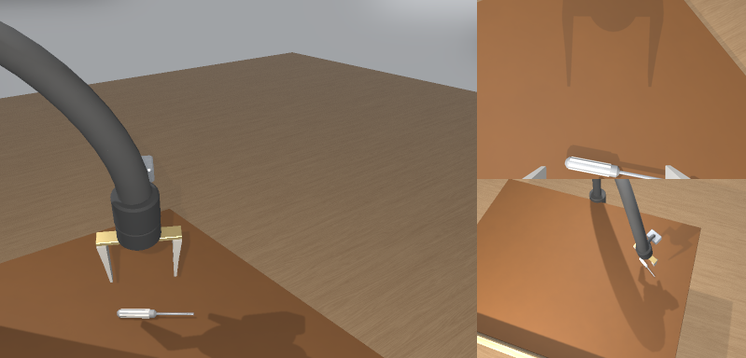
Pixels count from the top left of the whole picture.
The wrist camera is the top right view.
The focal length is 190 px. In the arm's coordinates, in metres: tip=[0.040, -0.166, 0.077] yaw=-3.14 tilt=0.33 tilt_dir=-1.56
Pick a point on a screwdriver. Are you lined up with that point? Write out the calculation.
Screwdriver: at (601, 168)
Where the gripper would land: (606, 170)
Gap right in the picture ≈ -0.005 m
Gap up in the picture ≈ 0.002 m
Picture right, in the arm's axes = (cos(yaw), sin(yaw)) = (cos(-3.14), sin(-3.14)) = (-1.000, -0.002)
Picture up, in the arm's axes = (-sin(yaw), cos(yaw)) = (0.002, -1.000)
Move = gap right · picture right + gap up · picture up = -0.005 · (-1.000, -0.002) + 0.002 · (0.002, -1.000) = (0.005, -0.002) m
Target = tip + move = (0.040, -0.166) + (0.005, -0.002) = (0.045, -0.168) m
Length of the move = √(0.005² + (-0.002)²) = 0.005 m
Lined up (within 0.02 m)? 0.005 < 0.02, so yes
